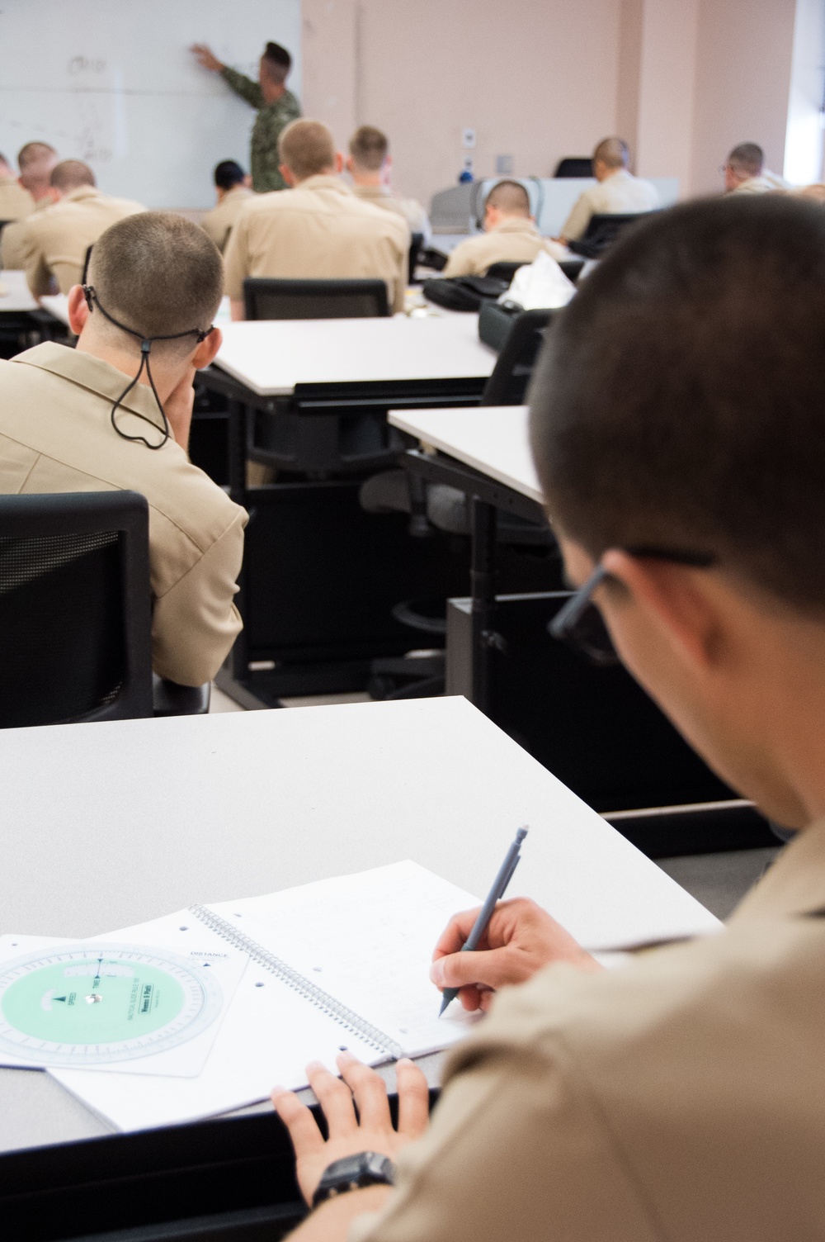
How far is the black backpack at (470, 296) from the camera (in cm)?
425.8
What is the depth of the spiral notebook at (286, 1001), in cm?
91.7
